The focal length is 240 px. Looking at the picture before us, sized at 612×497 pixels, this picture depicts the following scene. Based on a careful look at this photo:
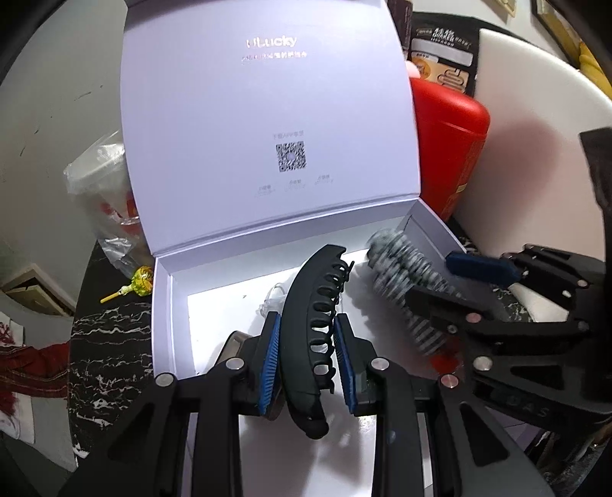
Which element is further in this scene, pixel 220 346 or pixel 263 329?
pixel 220 346

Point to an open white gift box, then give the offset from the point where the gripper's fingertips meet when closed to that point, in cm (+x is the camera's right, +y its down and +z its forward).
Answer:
(165, 306), offset (-9.5, -0.2, 0.7)

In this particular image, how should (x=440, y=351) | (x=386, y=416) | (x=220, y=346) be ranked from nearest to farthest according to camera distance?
(x=386, y=416) < (x=440, y=351) < (x=220, y=346)

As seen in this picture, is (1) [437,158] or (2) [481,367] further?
(1) [437,158]

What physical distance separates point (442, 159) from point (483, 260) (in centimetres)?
10.1

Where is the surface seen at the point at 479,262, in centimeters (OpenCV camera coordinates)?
(11.7, 0.2, 12.5)

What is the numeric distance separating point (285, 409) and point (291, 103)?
0.675 ft

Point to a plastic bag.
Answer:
[103, 184]

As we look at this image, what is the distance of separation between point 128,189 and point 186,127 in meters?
0.064

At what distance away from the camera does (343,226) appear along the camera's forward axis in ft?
0.609

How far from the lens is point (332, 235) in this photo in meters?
0.189

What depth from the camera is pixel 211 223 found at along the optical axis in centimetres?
14.9

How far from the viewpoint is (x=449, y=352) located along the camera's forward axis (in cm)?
13.2

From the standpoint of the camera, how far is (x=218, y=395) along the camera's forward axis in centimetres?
6.1

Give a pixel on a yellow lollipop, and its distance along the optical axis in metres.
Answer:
(134, 287), 0.175 metres

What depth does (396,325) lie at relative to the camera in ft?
0.571

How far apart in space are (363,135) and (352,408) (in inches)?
6.61

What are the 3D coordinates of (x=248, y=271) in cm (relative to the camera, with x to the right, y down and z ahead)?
(-4.7, 1.0, 18.8)

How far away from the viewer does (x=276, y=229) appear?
0.165m

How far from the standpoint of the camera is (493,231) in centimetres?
19.9
